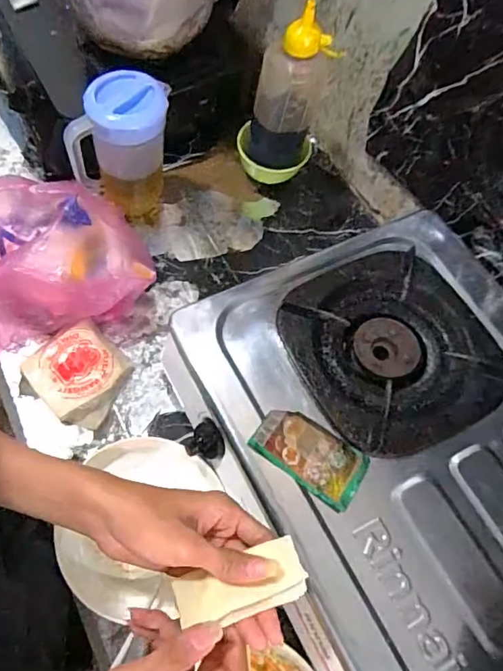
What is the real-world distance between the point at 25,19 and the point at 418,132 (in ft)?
2.022

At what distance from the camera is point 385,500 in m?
0.495

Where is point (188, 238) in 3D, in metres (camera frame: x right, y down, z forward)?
(-0.103, -0.143, 0.729)

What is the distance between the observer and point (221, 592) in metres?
0.339

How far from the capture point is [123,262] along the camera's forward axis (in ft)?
2.057

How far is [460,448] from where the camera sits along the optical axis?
0.531 metres

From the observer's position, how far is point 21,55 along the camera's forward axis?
0.747 metres

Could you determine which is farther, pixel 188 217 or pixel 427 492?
pixel 188 217

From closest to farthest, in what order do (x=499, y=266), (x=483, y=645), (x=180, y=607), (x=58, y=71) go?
1. (x=180, y=607)
2. (x=483, y=645)
3. (x=499, y=266)
4. (x=58, y=71)

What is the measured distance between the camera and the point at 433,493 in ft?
1.655

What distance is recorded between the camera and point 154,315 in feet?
2.180

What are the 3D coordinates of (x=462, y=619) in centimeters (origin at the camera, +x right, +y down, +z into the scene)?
(17.6, 24.9, 46.0)

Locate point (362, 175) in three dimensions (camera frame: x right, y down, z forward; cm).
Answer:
(15.4, -23.7, 77.3)

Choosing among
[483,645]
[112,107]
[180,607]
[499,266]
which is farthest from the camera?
[499,266]

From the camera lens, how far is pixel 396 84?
2.153 ft

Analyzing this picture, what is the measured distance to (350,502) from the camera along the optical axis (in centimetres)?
48.1

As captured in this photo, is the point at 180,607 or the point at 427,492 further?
the point at 427,492

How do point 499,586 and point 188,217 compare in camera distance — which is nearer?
point 499,586

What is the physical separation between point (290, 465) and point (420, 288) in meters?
0.259

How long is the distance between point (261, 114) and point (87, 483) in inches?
21.90

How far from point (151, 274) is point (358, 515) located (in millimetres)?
369

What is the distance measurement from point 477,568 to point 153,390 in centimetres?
38.4

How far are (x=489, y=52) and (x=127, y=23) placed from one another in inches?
16.51
